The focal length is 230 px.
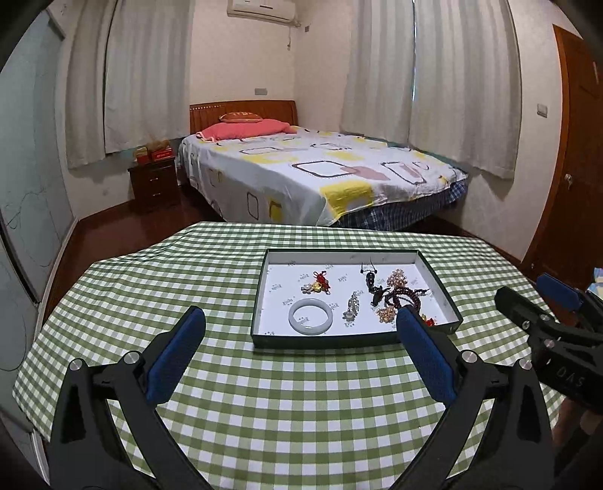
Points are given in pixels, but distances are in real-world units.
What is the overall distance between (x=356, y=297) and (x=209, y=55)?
271.5 centimetres

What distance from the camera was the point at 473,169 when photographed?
132.1 centimetres

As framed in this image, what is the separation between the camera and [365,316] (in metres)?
0.35

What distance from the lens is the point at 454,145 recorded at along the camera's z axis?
4.297 feet

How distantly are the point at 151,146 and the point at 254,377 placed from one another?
7.338ft

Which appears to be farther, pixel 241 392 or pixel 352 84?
pixel 352 84

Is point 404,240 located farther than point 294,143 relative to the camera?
No

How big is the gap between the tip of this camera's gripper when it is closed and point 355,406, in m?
0.20

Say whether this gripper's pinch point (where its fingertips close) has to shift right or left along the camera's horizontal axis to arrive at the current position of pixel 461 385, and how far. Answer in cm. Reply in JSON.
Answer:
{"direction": "right", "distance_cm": 5.2}

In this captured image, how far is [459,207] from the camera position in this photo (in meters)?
1.51

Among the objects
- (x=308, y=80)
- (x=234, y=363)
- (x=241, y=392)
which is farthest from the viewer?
(x=308, y=80)

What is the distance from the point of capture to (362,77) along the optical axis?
1.72 m

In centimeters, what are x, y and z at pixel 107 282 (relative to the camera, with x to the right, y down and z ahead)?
(-43.1, 8.7, 37.7)

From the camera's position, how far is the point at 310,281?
0.43m

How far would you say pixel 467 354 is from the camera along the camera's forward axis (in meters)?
0.06

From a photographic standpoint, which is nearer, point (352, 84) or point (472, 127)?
point (472, 127)

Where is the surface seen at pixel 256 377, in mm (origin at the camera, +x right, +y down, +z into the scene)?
(-59, 173, 262)

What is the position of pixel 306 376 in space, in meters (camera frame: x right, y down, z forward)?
(0.007, 0.173, 0.267)

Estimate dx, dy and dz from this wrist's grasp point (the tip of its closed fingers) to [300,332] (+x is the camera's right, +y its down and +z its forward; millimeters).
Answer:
(-2, 96, 196)

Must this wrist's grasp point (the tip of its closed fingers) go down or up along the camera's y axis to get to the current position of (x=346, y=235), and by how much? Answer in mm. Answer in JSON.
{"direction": "up", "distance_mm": 55}

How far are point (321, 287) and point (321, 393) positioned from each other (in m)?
0.20

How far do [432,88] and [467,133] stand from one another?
17.60 inches

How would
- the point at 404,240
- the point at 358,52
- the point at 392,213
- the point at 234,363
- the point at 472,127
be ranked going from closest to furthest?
the point at 234,363, the point at 404,240, the point at 392,213, the point at 472,127, the point at 358,52

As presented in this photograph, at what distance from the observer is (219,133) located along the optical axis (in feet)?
6.03

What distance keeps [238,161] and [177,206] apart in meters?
1.26

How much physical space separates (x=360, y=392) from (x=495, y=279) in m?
0.45

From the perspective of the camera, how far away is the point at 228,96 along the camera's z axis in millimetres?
2119
